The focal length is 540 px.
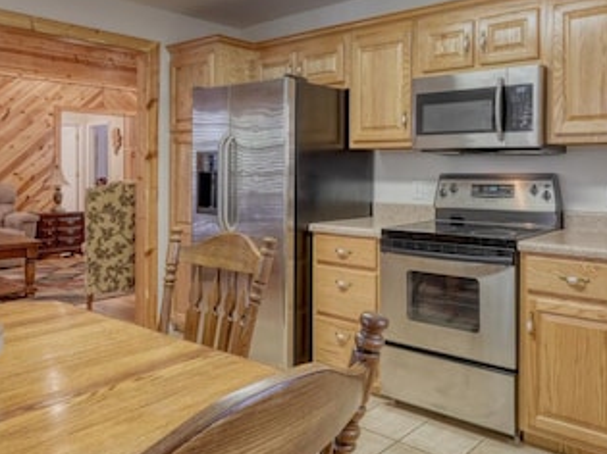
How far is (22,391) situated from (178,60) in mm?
3184

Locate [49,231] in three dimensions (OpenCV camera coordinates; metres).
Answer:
(-3.29, -0.01, 8.11)

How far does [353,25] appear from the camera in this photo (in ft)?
10.2

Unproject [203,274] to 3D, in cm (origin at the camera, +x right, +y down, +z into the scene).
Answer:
(-30, 14, 184)

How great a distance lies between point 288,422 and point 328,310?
2534mm

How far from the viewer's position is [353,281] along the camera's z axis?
9.62 ft

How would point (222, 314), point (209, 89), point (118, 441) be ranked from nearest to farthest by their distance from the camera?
1. point (118, 441)
2. point (222, 314)
3. point (209, 89)

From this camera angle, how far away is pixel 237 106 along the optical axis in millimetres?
3292

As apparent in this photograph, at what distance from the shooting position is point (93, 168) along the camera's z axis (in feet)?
31.8

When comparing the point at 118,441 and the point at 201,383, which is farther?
the point at 201,383

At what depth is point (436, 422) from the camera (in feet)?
8.59

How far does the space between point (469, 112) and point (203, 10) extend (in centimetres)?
236

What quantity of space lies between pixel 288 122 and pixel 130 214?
7.52ft

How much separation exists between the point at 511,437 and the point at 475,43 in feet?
6.25

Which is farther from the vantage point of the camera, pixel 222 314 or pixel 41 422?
pixel 222 314

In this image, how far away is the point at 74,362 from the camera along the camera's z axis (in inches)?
54.8

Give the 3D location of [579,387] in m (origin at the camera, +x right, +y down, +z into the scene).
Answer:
(1.12, 0.65, 2.07)

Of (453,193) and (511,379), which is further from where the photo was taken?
(453,193)

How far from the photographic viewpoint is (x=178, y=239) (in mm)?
1905

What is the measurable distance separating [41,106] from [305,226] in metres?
6.91

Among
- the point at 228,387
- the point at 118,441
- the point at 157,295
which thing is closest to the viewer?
the point at 118,441

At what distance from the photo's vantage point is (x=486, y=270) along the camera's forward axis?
2.29m

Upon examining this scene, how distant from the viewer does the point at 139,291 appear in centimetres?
428
